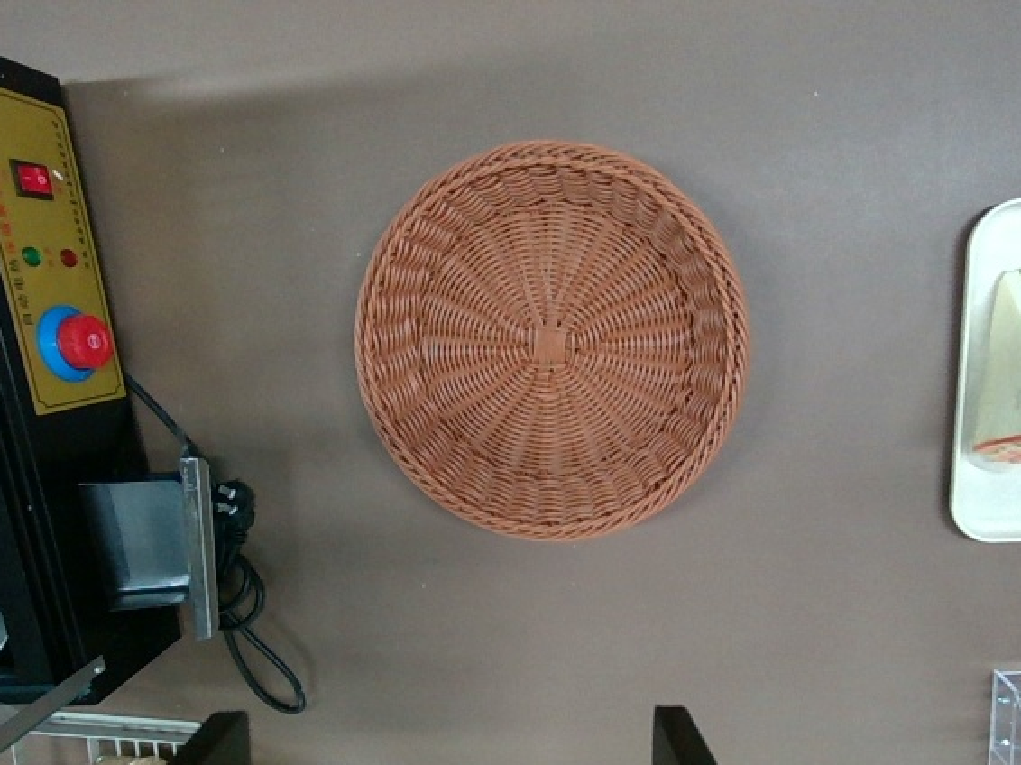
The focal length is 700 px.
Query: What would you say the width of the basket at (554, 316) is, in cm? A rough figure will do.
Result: 29
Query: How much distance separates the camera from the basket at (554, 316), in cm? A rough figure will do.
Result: 55
